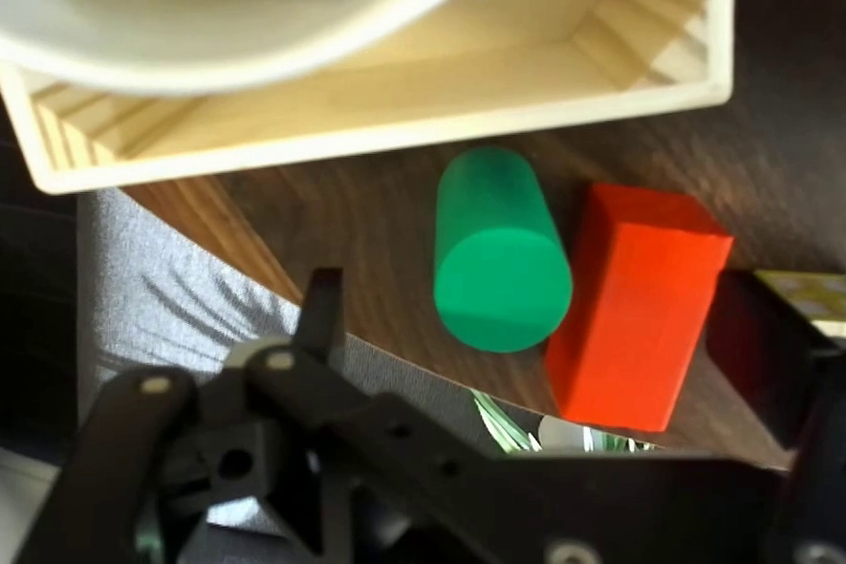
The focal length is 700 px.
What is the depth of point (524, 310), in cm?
14.4
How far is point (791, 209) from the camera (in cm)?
19.6
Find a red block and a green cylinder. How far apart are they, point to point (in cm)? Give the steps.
Red block: pixel (643, 305), depth ≈ 17.3 cm
Green cylinder: pixel (502, 287), depth ≈ 14.2 cm
Gap in the image plane ≈ 4.0 cm
Depth gap = 17.3 - 14.2 = 3.1 cm
Straight-line distance = √(gap in the image plane² + depth gap²) = √(4.0² + 3.1²) = 5.1 cm
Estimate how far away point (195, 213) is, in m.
0.205
